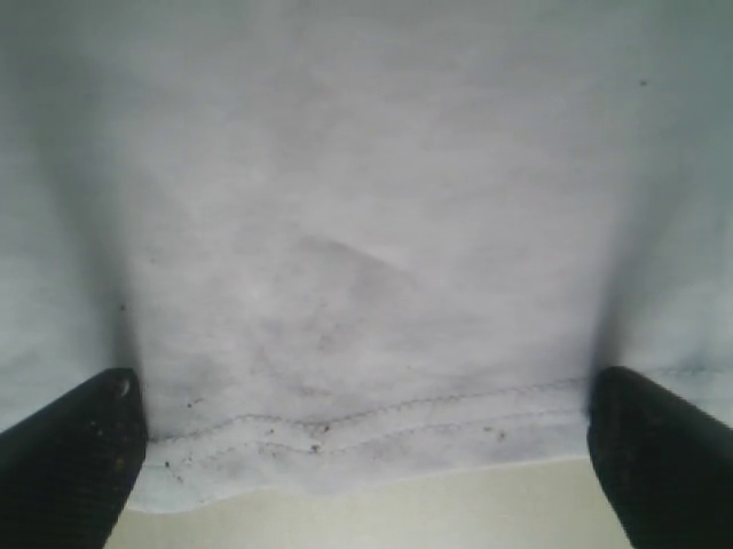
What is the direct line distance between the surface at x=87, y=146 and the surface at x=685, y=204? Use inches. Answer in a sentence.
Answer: It's about 4.7 in.
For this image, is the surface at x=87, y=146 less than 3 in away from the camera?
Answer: No
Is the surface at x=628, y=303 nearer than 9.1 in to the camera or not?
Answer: Yes
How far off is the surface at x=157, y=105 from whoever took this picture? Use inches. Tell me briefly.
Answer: Estimated at 4.3 in.
